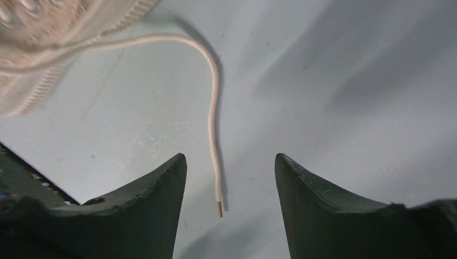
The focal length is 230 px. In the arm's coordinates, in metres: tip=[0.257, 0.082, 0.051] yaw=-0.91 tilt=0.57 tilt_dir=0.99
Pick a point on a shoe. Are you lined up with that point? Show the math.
Shoe: at (42, 24)
Where the gripper would land: (241, 131)
Error right in the picture ~ -0.110 m
Error up in the picture ~ 0.082 m
Picture right, in the arm's axes = (cos(yaw), sin(yaw)) = (cos(-0.91), sin(-0.91)) = (0.614, -0.790)
Picture up, in the arm's axes = (-sin(yaw), cos(yaw)) = (0.790, 0.614)
Move = error right * picture right + error up * picture up = -0.110 * (0.614, -0.790) + 0.082 * (0.790, 0.614) = (-0.003, 0.137) m
Goal = tip + move = (0.257, 0.082) + (-0.003, 0.137) = (0.254, 0.219) m
Distance to move = sqrt((-0.003)**2 + 0.137**2) = 0.137 m
Lined up (within 0.02 m)? 0.137 >= 0.02, so no
